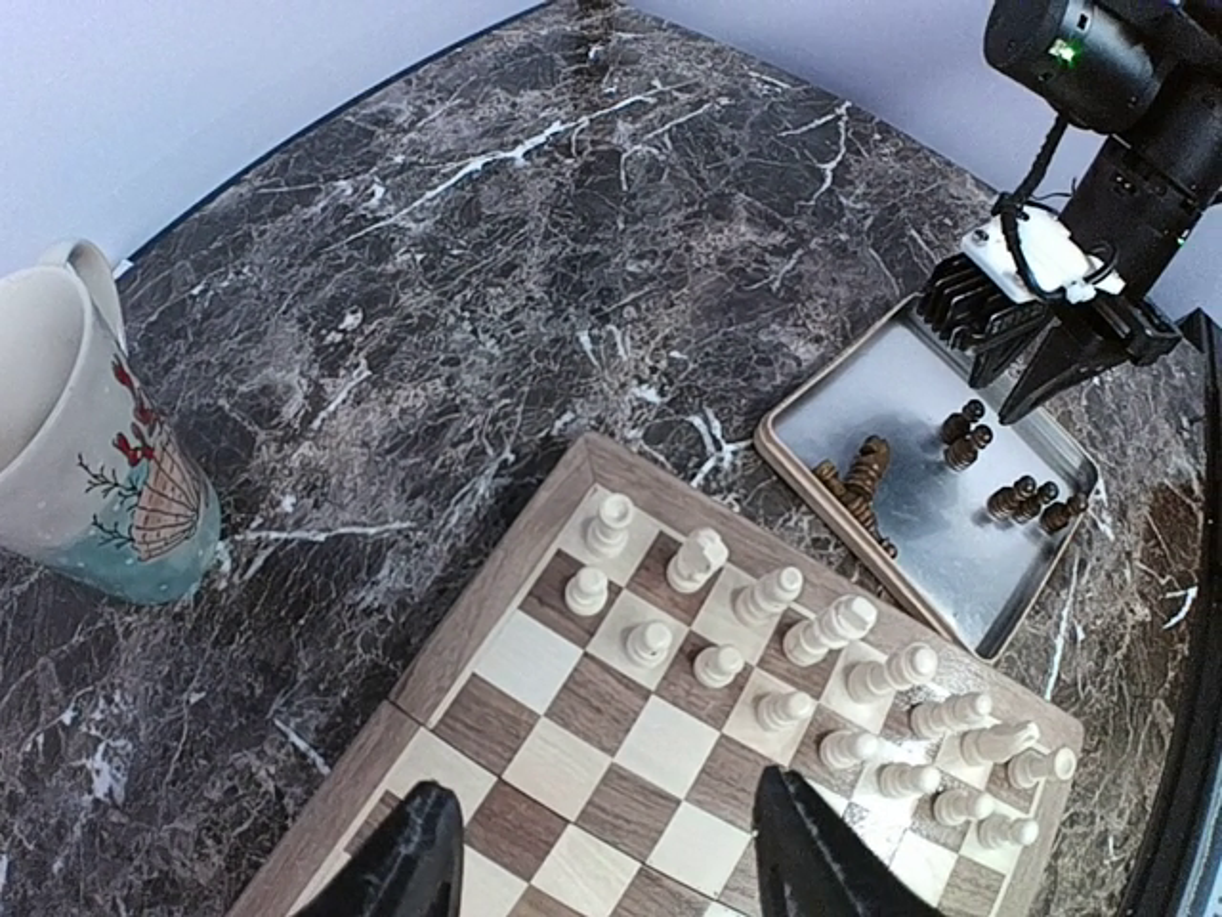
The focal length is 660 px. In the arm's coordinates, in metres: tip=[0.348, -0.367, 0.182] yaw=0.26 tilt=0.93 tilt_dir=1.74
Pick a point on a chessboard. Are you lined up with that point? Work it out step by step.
Chessboard: pixel (600, 772)
Going straight down, the gripper lands at: (563, 801)
Error right in the image ≈ 0.013 m
Error up in the image ≈ 0.010 m
Image right, in the arm's axes = (cos(yaw), sin(yaw)) = (cos(0.26), sin(0.26)) = (0.966, 0.257)
Image up, in the arm's axes = (-sin(yaw), cos(yaw)) = (-0.257, 0.966)
Move = error right × image right + error up × image up = 0.013 × (0.966, 0.257) + 0.010 × (-0.257, 0.966) = (0.010, 0.013) m
Goal = tip + move = (0.348, -0.367) + (0.010, 0.013) = (0.358, -0.354) m
Distance to move = √(0.010² + 0.013²) = 0.016 m
Lined up (within 0.02 m)? 0.016 < 0.02, so yes
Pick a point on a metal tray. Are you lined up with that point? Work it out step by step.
Metal tray: pixel (969, 574)
Going straight down, the gripper lands at: (563, 801)
Error right in the image ≈ 0.209 m
Error up in the image ≈ 0.093 m
Image right, in the arm's axes = (cos(yaw), sin(yaw)) = (cos(0.26), sin(0.26)) = (0.966, 0.257)
Image up, in the arm's axes = (-sin(yaw), cos(yaw)) = (-0.257, 0.966)
Move = error right × image right + error up × image up = 0.209 × (0.966, 0.257) + 0.093 × (-0.257, 0.966) = (0.178, 0.144) m
Goal = tip + move = (0.348, -0.367) + (0.178, 0.144) = (0.526, -0.223) m
Distance to move = √(0.178² + 0.144²) = 0.229 m
Lined up (within 0.02 m)? 0.229 ≥ 0.02, so no
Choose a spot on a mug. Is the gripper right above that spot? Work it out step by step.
Mug: pixel (107, 505)
Going straight down, the gripper lands at: (563, 801)
Error right in the image ≈ -0.161 m
Error up in the image ≈ 0.079 m
Image right, in the arm's axes = (cos(yaw), sin(yaw)) = (cos(0.26), sin(0.26)) = (0.966, 0.257)
Image up, in the arm's axes = (-sin(yaw), cos(yaw)) = (-0.257, 0.966)
Move = error right × image right + error up × image up = -0.161 × (0.966, 0.257) + 0.079 × (-0.257, 0.966) = (-0.176, 0.035) m
Goal = tip + move = (0.348, -0.367) + (-0.176, 0.035) = (0.172, -0.332) m
Distance to move = √((-0.176)² + 0.035²) = 0.179 m
Lined up (within 0.02 m)? 0.179 ≥ 0.02, so no
